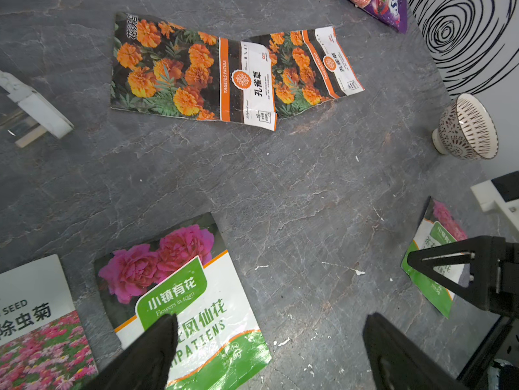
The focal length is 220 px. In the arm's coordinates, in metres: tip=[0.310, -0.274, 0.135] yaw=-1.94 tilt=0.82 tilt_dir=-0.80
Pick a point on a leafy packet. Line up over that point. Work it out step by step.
Leafy packet: at (439, 230)
Where the gripper would land: (215, 287)
Gap right in the image ~ 0.360 m
Gap up in the image ~ 0.064 m
Image right, in the arm's axes = (cos(yaw), sin(yaw)) = (cos(-1.94), sin(-1.94)) = (-0.361, -0.933)
Image up, in the arm's axes = (-sin(yaw), cos(yaw)) = (0.933, -0.361)
Move = gap right * image right + gap up * image up = 0.360 * (-0.361, -0.933) + 0.064 * (0.933, -0.361) = (-0.070, -0.359) m
Goal = tip + move = (0.310, -0.274) + (-0.070, -0.359) = (0.240, -0.633) m
Length of the move = sqrt((-0.070)**2 + (-0.359)**2) = 0.366 m
Lined up already (within 0.02 m)? 0.366 >= 0.02, so no
